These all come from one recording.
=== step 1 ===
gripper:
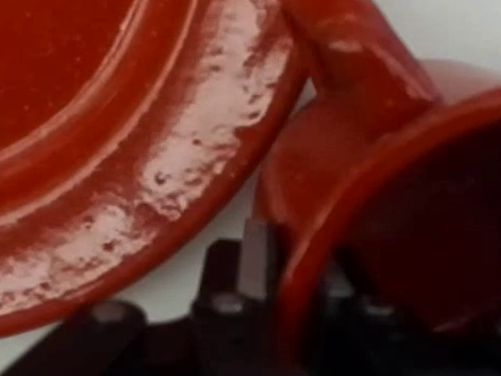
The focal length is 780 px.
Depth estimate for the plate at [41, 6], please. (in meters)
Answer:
0.218 metres
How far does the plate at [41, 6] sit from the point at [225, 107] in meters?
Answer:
0.061 metres
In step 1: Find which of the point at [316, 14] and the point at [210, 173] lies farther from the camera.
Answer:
the point at [210, 173]
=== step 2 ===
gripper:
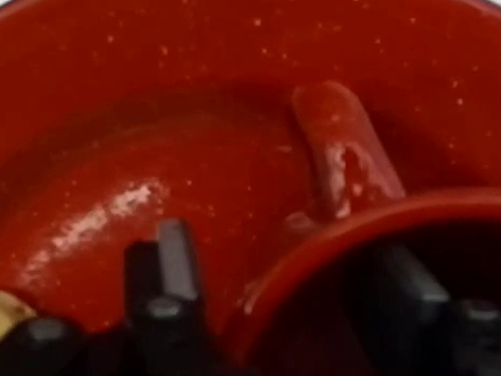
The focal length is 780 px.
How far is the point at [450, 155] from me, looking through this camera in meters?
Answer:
0.199 metres
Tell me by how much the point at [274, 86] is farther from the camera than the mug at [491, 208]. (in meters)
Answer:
0.048 metres
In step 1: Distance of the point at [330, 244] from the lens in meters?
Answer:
0.136 metres
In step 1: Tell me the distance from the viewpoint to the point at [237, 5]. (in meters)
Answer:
0.207 metres
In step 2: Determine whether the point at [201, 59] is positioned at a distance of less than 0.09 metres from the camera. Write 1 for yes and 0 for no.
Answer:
0
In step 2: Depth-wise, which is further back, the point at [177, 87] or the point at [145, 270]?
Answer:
the point at [177, 87]
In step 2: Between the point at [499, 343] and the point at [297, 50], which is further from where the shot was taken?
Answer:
the point at [297, 50]
